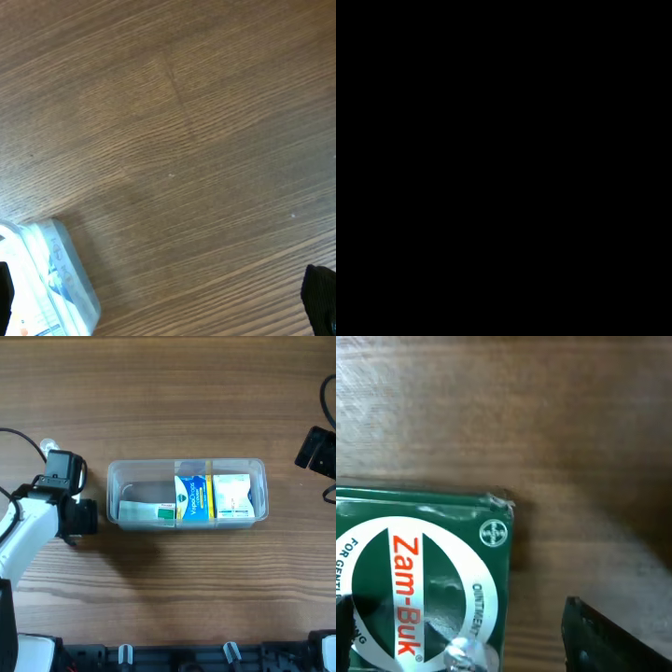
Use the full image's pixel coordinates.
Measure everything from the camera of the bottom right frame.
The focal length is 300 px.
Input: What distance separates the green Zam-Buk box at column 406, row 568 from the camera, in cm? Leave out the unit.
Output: 8.8
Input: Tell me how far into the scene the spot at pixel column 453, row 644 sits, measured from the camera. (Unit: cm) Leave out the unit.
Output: 9.4
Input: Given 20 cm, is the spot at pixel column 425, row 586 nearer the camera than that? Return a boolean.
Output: True
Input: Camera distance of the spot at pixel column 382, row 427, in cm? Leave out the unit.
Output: 10.0
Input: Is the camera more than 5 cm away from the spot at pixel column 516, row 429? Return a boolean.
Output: True
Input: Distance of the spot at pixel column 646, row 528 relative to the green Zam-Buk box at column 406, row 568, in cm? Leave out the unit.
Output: 8.5
